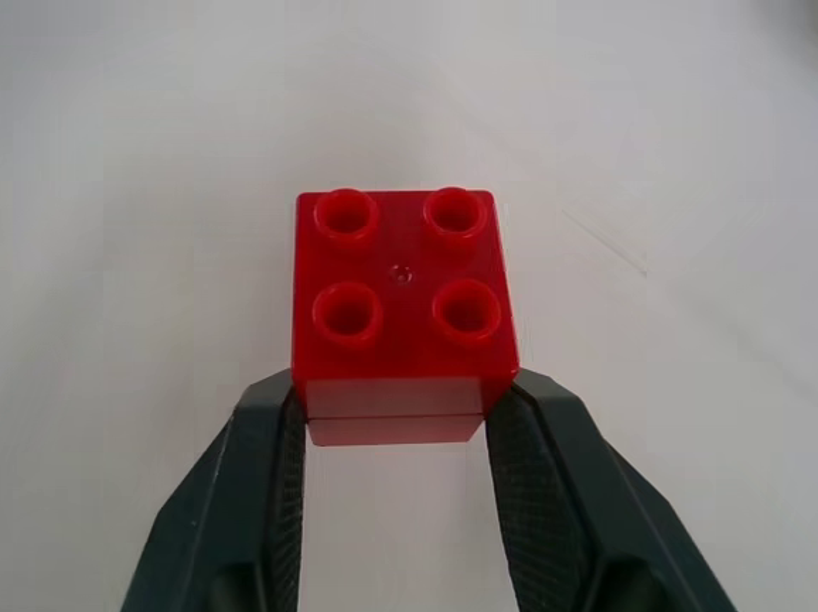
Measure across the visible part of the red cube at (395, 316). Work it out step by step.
Real size: about 3.2 cm
Edge pixels: (294, 318), (512, 315)
Size in pixels = sqrt((512 - 294)^2 + (318 - 315)^2) = 218 px
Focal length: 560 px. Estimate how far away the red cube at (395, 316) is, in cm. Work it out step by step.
Distance = focal length * real size / size in pixels = 560 * 3.2 / 218 = 8.2 cm
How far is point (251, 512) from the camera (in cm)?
6.2
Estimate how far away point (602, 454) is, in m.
0.066
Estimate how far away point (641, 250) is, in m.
0.194
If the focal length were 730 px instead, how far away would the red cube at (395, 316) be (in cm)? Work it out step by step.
Distance = focal length * real size / size in pixels = 730 * 3.2 / 218 = 10.7 cm
